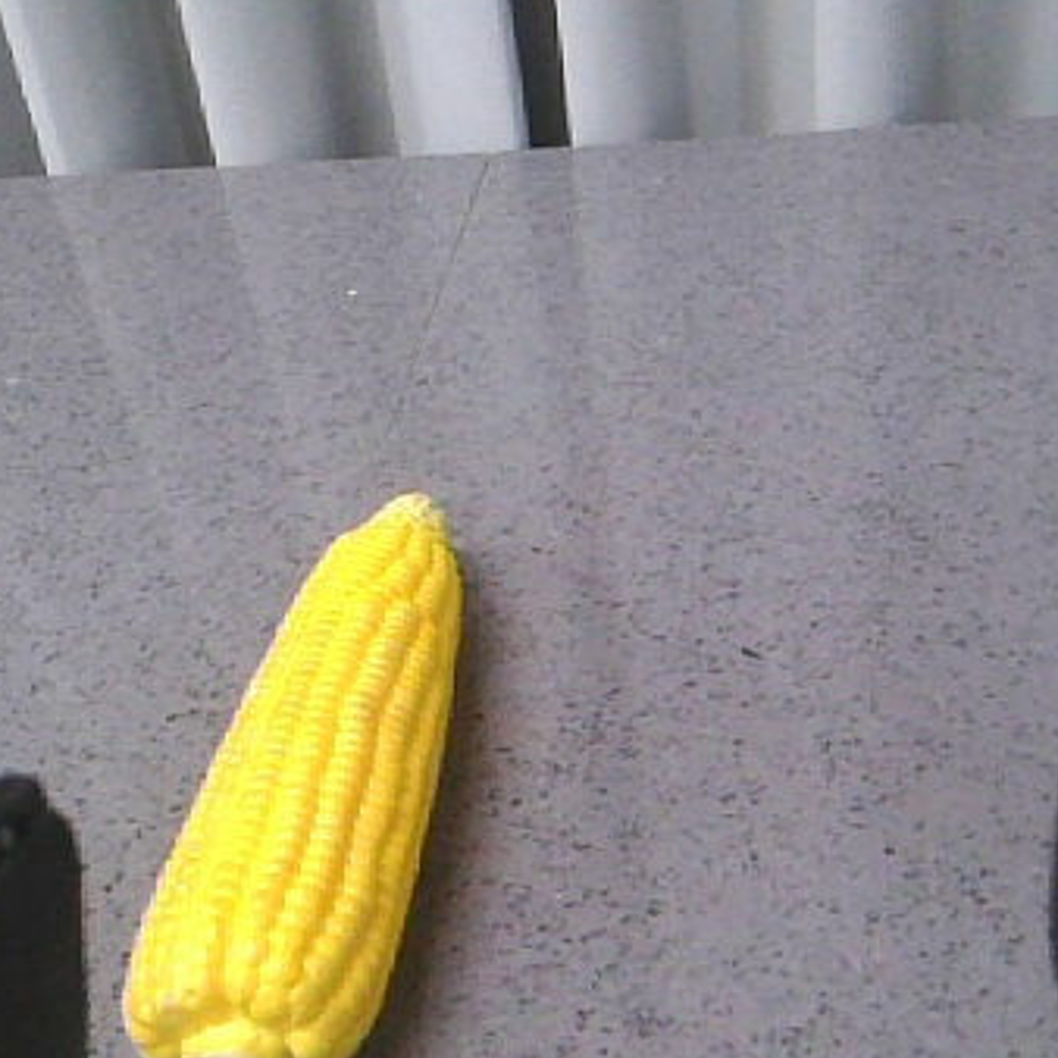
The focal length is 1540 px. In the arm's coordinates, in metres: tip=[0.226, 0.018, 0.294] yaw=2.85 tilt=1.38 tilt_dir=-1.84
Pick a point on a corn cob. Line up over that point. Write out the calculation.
Corn cob: pixel (311, 802)
Going straight down, the gripper lands: below the picture
Gap right in the picture: about -0.073 m
Gap up in the picture: about 0.152 m
Picture right, in the arm's axes = (cos(yaw), sin(yaw)) = (cos(2.85), sin(2.85)) = (-0.958, 0.287)
Picture up, in the arm's axes = (-sin(yaw), cos(yaw)) = (-0.287, -0.958)
Move = gap right * picture right + gap up * picture up = -0.073 * (-0.958, 0.287) + 0.152 * (-0.287, -0.958) = (0.026, -0.167) m
Goal = tip + move = (0.226, 0.018) + (0.026, -0.167) = (0.252, -0.149) m
Length of the move = sqrt(0.026^2 + (-0.167)^2) = 0.169 m
Lined up before the move (within 0.02 m)? 0.169 >= 0.02, so no
